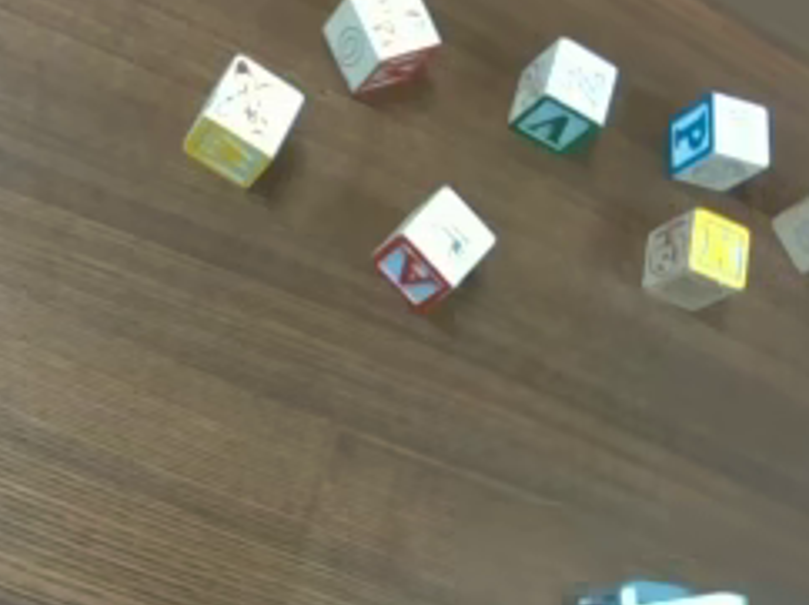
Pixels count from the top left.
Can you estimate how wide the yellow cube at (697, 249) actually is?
about 4.2 cm

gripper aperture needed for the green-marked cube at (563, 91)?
about 3.9 cm

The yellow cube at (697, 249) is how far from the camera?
about 45.2 cm

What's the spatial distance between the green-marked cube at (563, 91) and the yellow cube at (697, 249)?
about 8.6 cm

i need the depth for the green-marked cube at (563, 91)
about 44.3 cm

